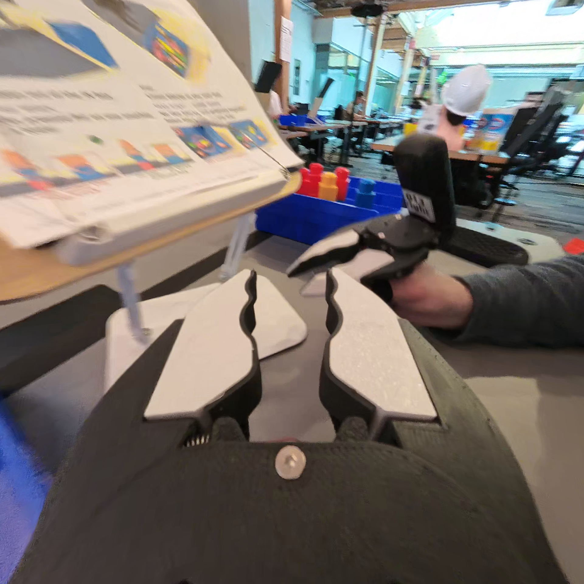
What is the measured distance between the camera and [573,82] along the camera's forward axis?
433.0 cm

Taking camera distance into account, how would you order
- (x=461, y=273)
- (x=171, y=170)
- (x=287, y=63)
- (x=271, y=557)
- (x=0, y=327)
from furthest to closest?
(x=287, y=63), (x=461, y=273), (x=0, y=327), (x=171, y=170), (x=271, y=557)

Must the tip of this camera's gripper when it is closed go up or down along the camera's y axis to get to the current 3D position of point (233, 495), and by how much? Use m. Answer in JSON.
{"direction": "down", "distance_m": 0.047}

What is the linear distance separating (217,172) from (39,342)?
0.302m

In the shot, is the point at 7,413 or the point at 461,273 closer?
the point at 7,413

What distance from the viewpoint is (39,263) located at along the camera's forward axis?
0.132 meters

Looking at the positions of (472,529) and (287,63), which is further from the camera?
(287,63)

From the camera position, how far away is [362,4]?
283.0 centimetres

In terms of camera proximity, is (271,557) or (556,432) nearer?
(271,557)

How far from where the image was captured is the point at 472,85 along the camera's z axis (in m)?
1.231

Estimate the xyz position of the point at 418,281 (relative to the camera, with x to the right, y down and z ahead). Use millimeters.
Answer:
(134, -11, 261)

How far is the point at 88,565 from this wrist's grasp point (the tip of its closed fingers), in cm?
12.1

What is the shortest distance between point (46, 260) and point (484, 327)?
394 millimetres

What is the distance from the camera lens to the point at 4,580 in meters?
0.150

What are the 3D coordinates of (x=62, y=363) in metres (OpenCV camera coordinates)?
(-0.255, 0.080, 0.273)

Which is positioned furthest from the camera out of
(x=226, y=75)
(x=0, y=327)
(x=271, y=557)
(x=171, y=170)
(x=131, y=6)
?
(x=0, y=327)

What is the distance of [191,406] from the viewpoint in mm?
63

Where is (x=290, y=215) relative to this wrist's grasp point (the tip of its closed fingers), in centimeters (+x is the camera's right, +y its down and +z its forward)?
(-0.3, -14.6, 35.5)

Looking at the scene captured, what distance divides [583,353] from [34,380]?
0.641 m

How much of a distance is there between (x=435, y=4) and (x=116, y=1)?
24.262 ft

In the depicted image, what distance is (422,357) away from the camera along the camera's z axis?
3.00 inches

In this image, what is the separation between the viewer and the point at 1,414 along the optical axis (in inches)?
8.75

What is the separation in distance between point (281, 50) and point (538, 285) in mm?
4469

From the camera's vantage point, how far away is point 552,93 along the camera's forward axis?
1.804 m

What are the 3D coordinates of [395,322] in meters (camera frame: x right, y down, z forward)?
(0.038, 0.011, 0.090)

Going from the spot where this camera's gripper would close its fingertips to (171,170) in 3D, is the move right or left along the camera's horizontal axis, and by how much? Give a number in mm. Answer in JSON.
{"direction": "left", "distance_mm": 93}

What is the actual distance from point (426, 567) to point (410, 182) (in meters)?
0.261
